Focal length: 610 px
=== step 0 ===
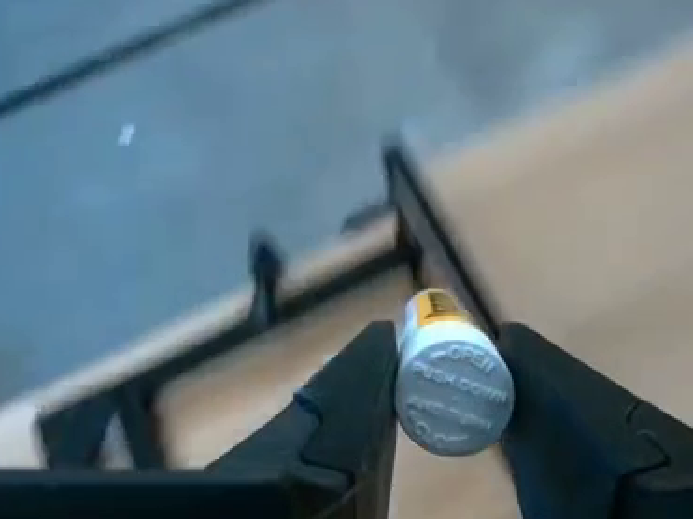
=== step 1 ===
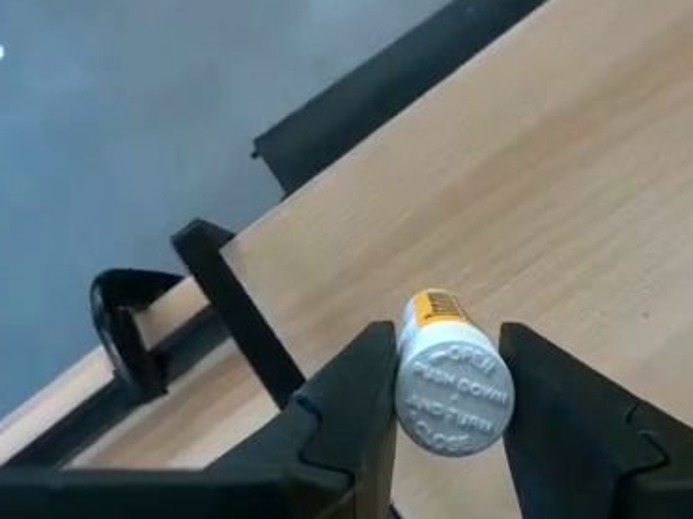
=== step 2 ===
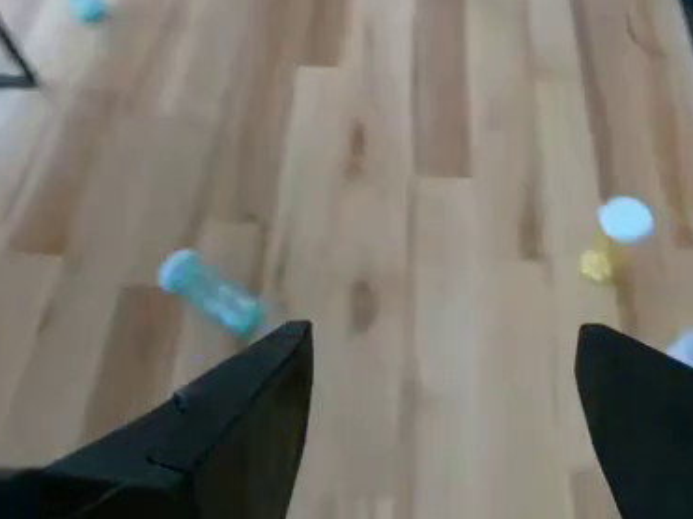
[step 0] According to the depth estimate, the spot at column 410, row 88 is 154.1 centimeters from the camera.
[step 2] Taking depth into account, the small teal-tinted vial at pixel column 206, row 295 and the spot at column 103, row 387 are 7.8 centimeters apart.
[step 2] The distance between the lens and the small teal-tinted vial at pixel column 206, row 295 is 37.2 centimeters.
